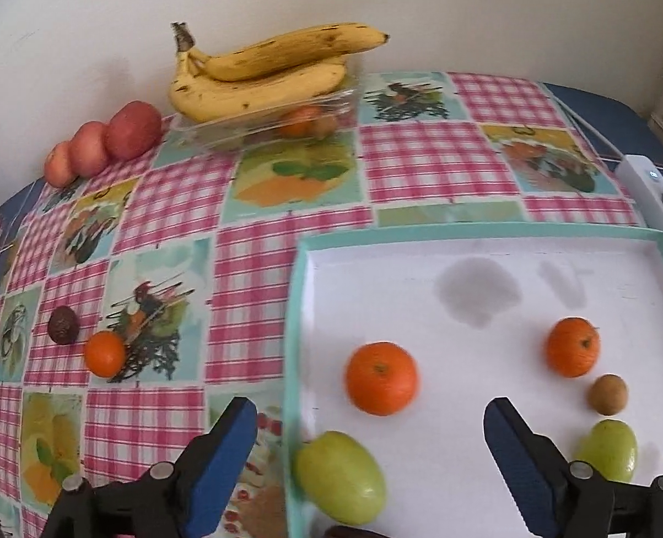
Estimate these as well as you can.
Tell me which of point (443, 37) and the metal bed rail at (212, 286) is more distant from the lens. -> no metal bed rail in this image
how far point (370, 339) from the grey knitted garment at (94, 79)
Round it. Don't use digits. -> grey knitted garment not found
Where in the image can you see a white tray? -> (479, 247)
